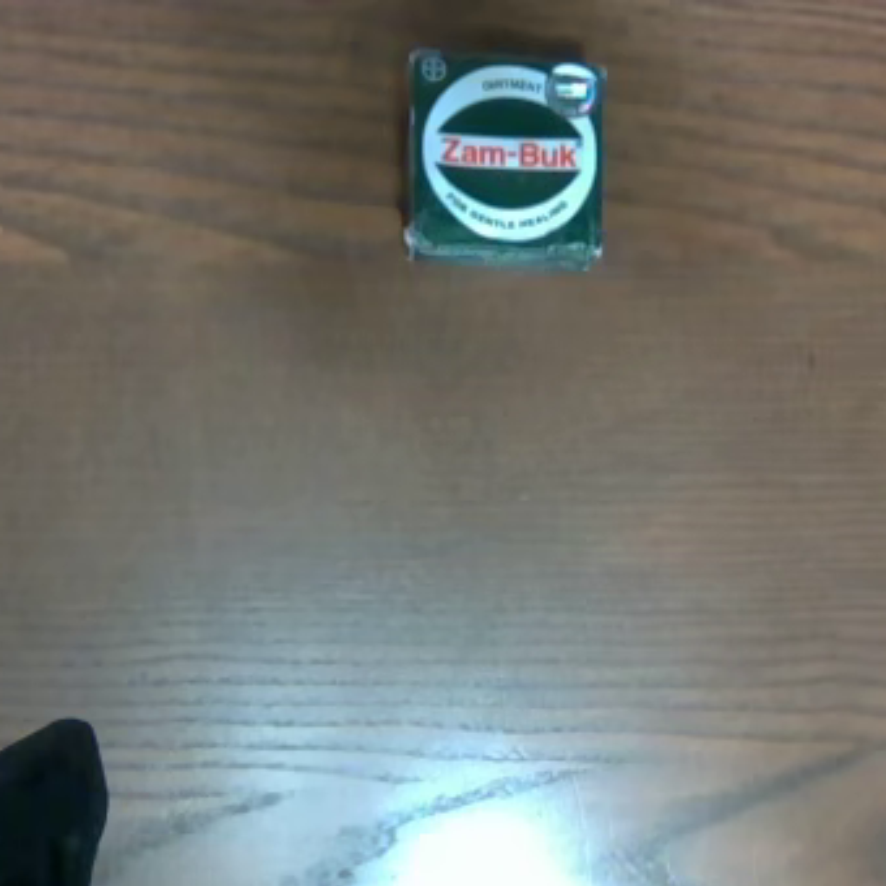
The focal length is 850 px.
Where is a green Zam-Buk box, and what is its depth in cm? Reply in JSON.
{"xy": [506, 113], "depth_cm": 26.9}
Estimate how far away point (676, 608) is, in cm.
30.6
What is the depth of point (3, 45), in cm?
27.3
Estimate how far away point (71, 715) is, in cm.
28.2
